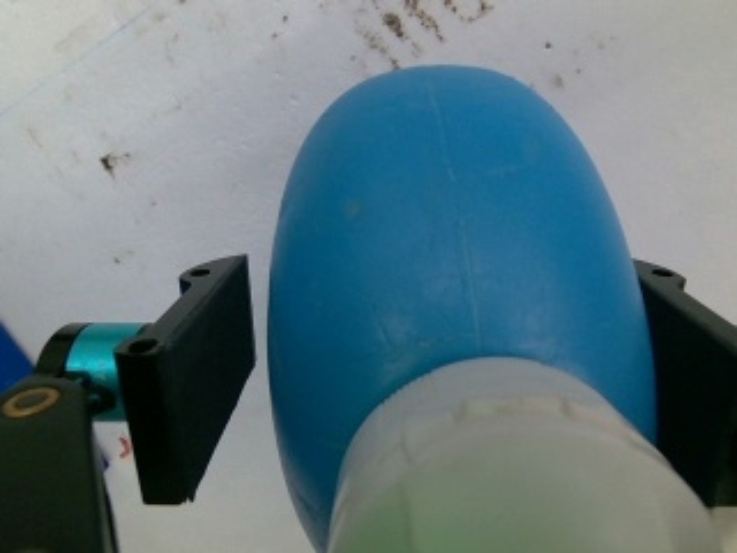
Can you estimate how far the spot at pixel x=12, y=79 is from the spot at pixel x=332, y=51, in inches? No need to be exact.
Roughly 5 inches.
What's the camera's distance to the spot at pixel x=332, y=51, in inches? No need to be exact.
Roughly 8 inches.
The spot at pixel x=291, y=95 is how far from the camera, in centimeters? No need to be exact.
Roughly 21 centimeters.
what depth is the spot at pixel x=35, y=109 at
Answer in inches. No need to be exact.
Roughly 8 inches.
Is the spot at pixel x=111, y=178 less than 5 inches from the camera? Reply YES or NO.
NO.
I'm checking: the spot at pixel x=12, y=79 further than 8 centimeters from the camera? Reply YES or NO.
YES.
